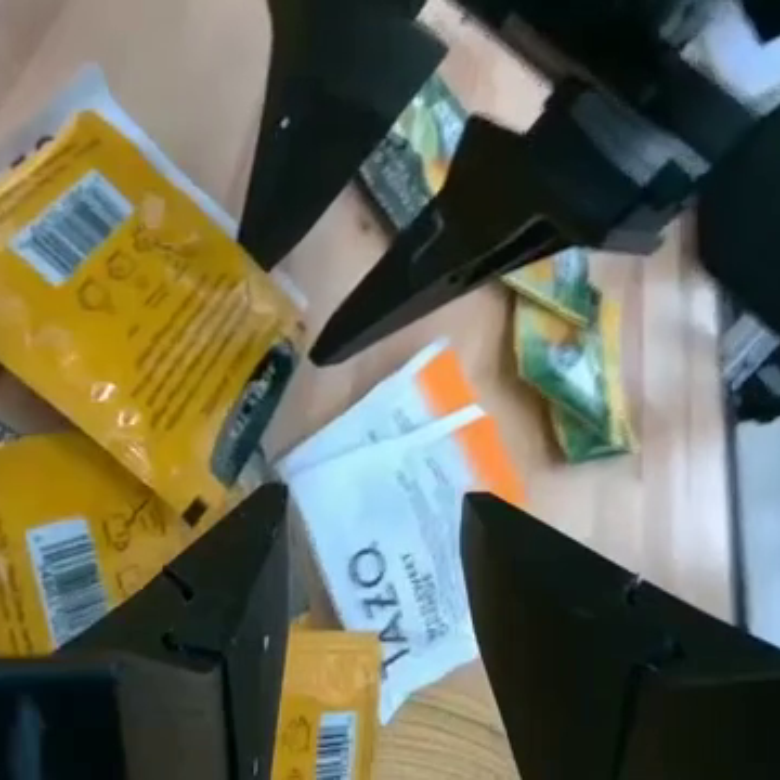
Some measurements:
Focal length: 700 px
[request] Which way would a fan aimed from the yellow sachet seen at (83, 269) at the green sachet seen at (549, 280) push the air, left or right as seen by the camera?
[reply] right
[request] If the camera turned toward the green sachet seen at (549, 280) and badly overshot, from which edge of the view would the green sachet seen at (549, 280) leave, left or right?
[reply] left
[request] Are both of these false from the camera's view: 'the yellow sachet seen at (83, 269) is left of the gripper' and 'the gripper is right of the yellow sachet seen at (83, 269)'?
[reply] no
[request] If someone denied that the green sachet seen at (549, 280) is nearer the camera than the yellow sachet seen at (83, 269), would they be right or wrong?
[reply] right
